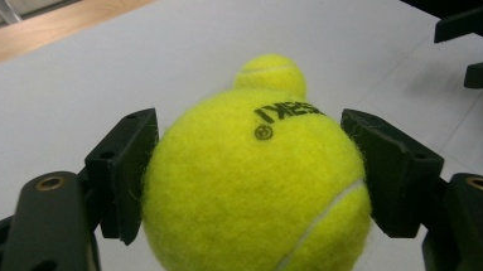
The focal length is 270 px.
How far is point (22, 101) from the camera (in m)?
0.270
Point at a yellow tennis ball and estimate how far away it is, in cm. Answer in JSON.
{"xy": [273, 72], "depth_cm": 22.5}
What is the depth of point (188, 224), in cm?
7.1
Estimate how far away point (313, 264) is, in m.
0.069
